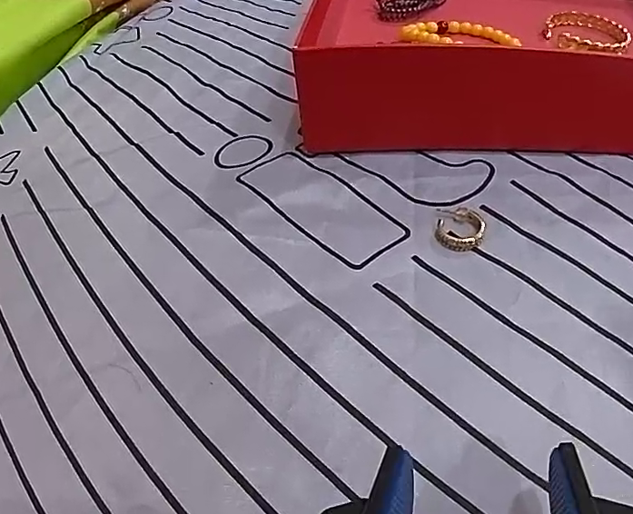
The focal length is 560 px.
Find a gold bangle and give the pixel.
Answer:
(587, 34)

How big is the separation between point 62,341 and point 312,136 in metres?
0.127

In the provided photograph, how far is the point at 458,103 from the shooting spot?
0.211 metres

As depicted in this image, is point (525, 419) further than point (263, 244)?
No

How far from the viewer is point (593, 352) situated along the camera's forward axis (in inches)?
6.06

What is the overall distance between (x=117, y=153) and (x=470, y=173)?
169 mm

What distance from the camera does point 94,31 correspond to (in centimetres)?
39.3

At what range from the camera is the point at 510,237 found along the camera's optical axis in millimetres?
192

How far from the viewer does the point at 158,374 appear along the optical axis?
171 millimetres

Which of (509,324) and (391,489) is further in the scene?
(509,324)

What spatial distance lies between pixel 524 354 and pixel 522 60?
0.368 ft

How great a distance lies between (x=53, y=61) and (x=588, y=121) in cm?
35.8

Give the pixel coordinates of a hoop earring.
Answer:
[459, 231]

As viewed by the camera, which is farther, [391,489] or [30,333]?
[30,333]

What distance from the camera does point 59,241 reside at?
223mm

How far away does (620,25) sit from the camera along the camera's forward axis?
1.002ft

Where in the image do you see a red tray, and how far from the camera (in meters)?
[551, 113], 0.208 meters

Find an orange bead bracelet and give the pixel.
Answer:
[449, 29]

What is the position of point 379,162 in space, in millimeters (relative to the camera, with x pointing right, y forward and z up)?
(25, 230, 40)

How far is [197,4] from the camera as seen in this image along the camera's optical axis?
416mm

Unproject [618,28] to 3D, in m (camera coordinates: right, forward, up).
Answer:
(0.186, 0.306, 0.157)
